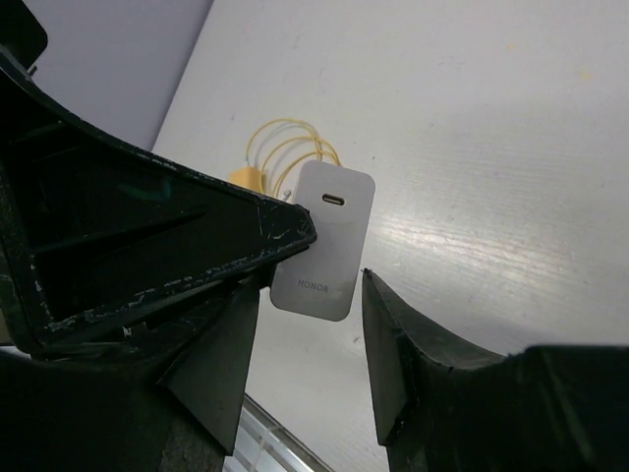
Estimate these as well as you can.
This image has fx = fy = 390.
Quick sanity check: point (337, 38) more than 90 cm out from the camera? No
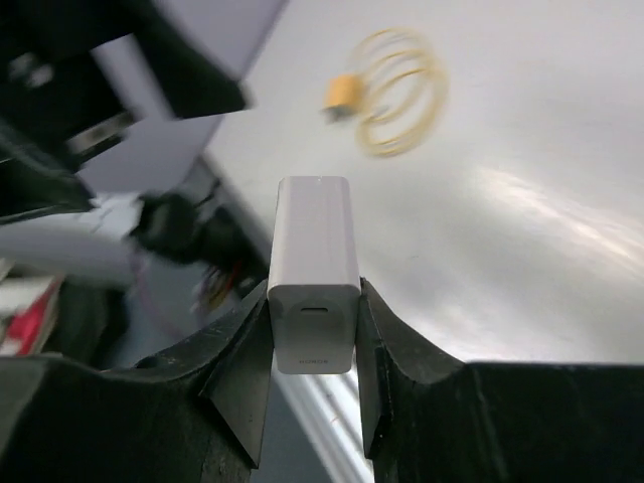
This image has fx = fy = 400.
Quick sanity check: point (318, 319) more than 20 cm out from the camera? No
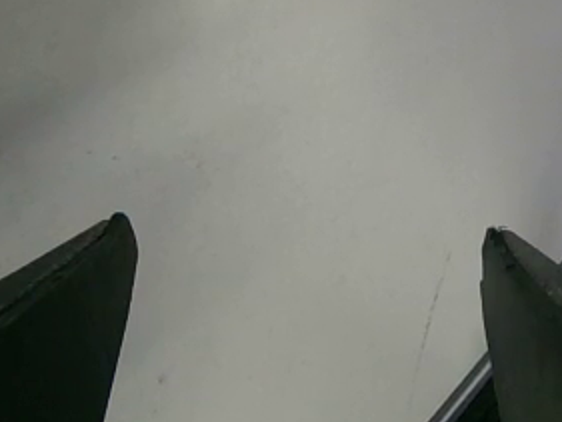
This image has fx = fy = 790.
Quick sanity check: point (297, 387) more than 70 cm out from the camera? No
